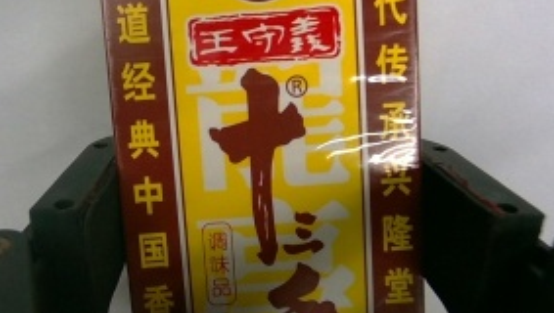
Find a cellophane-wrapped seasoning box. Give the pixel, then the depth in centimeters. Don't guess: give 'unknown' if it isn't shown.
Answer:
(261, 139), 7.3 cm
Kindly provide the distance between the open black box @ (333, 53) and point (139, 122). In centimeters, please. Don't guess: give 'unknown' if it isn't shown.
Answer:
unknown
